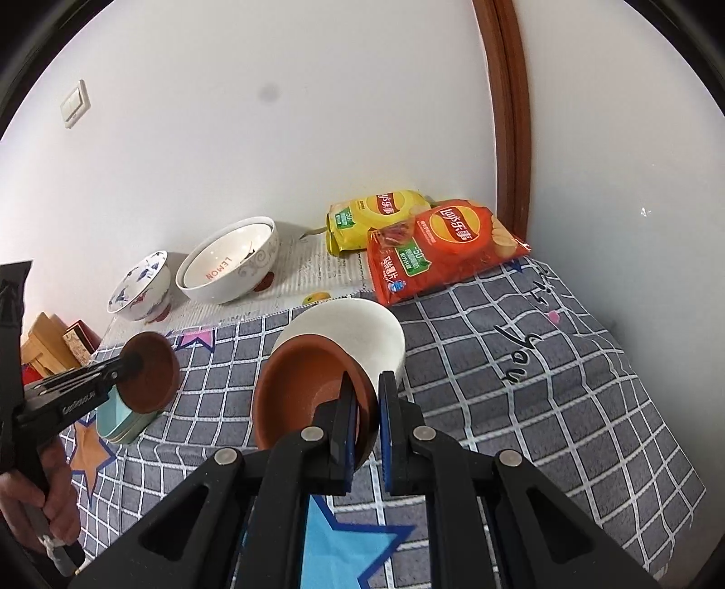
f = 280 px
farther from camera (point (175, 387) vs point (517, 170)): point (517, 170)
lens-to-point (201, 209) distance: 46 centimetres
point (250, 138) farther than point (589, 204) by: 9 centimetres
